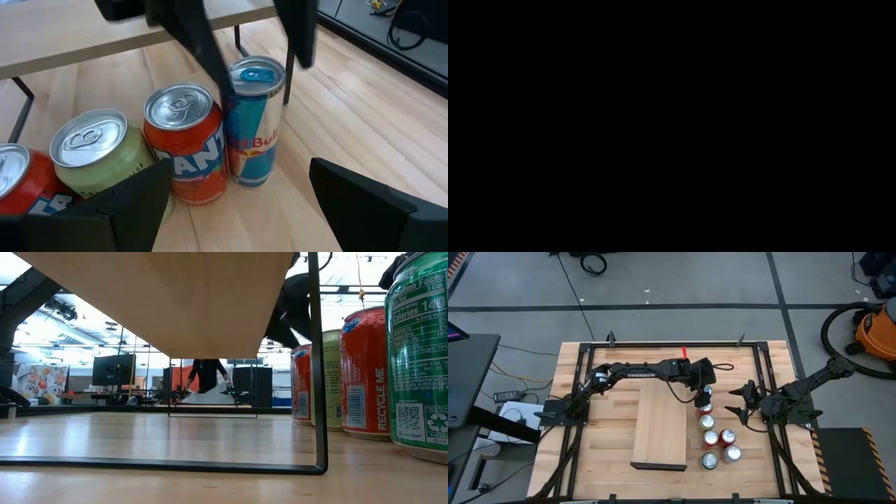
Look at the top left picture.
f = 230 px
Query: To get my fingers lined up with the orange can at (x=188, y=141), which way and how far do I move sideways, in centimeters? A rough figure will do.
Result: Left by 4 centimeters.
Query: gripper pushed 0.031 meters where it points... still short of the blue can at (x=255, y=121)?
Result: Yes.
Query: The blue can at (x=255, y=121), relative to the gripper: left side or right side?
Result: Right.
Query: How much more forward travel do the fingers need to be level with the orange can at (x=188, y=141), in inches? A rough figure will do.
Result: 2 inches.
